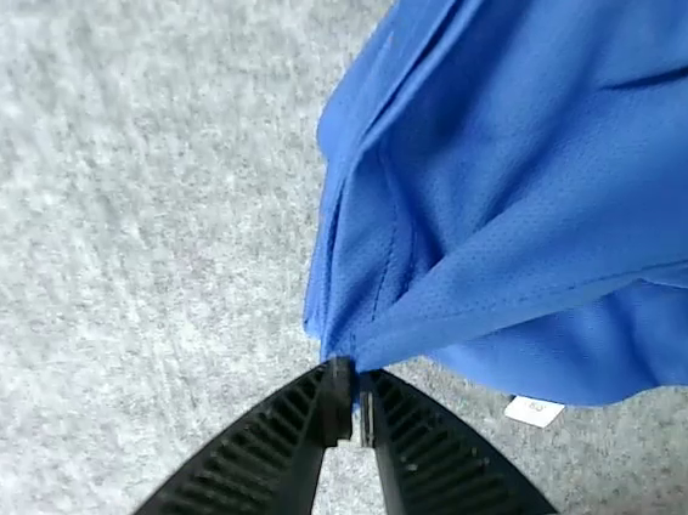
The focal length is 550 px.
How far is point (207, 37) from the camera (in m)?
0.14
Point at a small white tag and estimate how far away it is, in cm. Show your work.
Location: (533, 412)
Endpoints: (508, 405), (555, 417)
Size in pixels = √((555 − 508)² + (417 − 405)²) = 49 px
Actual size ≈ 1.5 cm
Distance from the camera = focal length × actual size ÷ size in pixels = 550 × 1.5 ÷ 49 = 16.8 cm
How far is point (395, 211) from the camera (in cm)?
14.1
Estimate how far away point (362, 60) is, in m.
0.14
